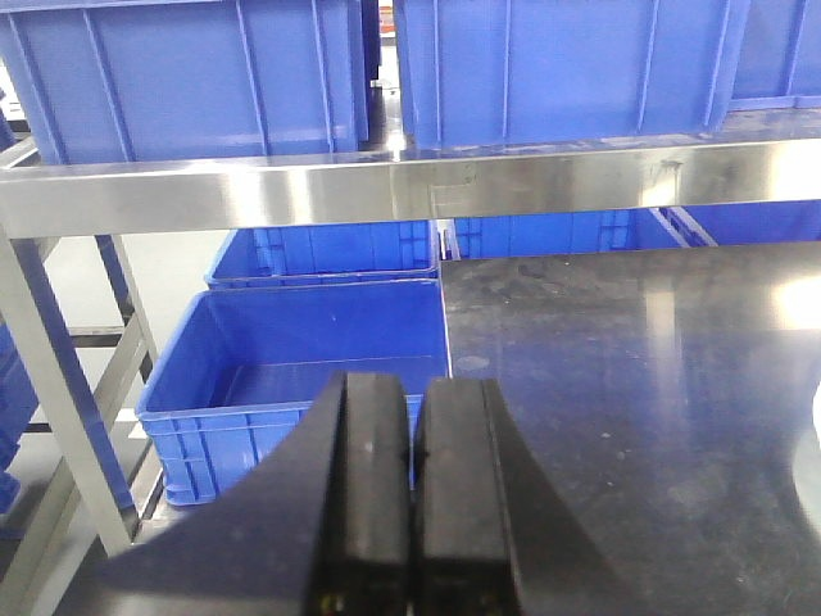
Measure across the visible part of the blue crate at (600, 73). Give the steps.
Actual span: about 31.9 cm
Endpoints: (400, 73), (734, 73)
Apparent span = 734 - 400 = 334 px
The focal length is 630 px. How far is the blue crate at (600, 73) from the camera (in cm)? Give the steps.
Distance from the camera = focal length * actual span / apparent span = 630 * 31.9 / 334 = 60.2 cm
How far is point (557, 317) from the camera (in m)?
0.53
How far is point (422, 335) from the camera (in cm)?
115.5
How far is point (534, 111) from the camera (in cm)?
62.2
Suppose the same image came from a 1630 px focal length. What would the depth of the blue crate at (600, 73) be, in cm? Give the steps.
Distance from the camera = focal length * actual span / apparent span = 1630 * 31.9 / 334 = 155.7 cm
